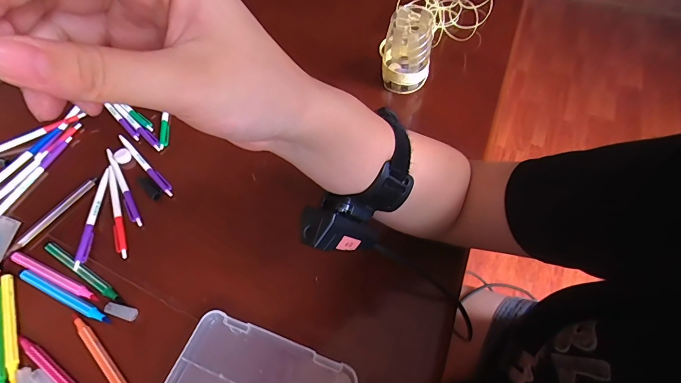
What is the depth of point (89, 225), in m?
0.41
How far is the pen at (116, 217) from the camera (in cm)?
41.9
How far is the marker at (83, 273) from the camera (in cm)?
37.5
